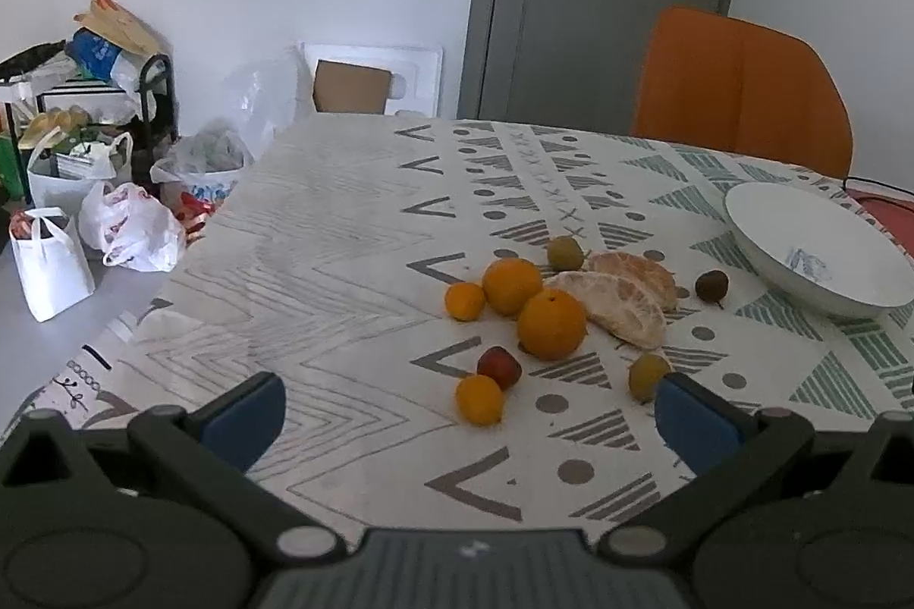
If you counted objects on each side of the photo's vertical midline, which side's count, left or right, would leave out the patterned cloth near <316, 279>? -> Right
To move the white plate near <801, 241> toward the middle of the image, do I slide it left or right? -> Left
